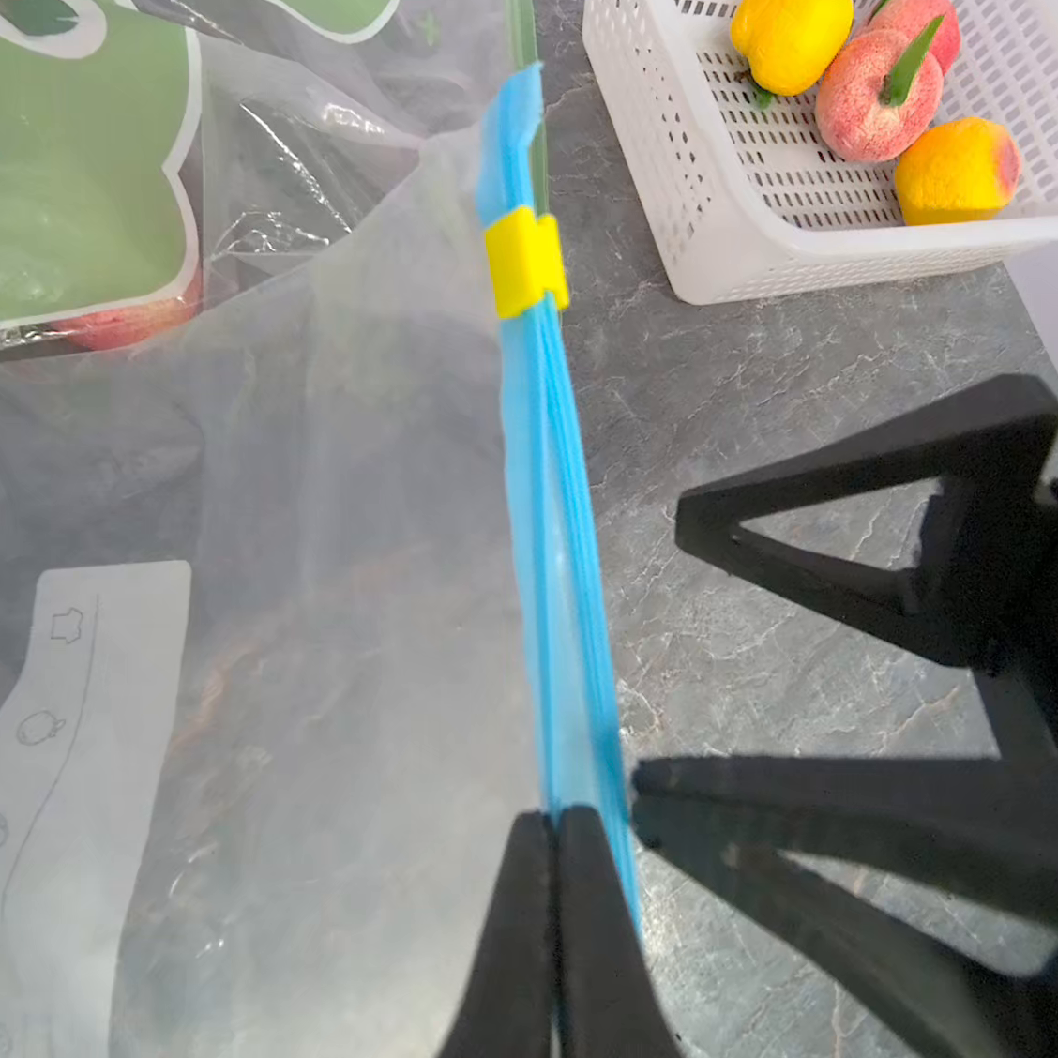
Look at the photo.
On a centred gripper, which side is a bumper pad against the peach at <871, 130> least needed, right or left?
Left
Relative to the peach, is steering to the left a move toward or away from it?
Away from
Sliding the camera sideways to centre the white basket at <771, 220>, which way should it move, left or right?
Right
